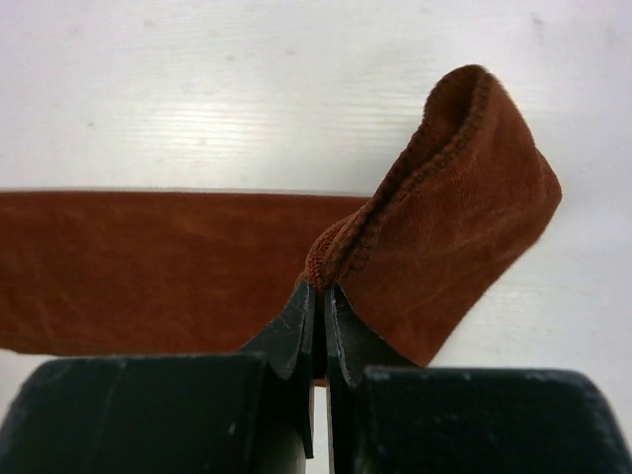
Which is farther away in this picture, the surface at column 375, row 303 or the surface at column 615, row 294? Answer: The surface at column 615, row 294.
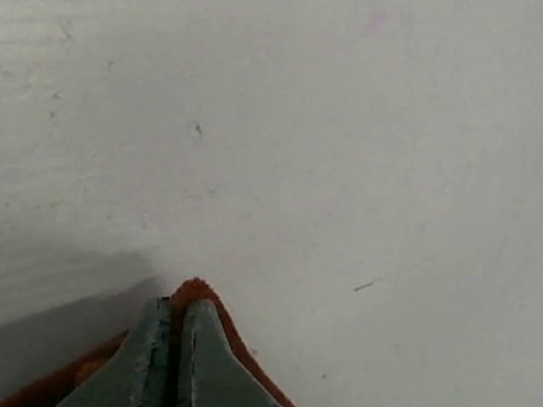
Which is farther away in this picture, the surface at column 338, row 121 or the surface at column 489, row 319? Answer: The surface at column 489, row 319.
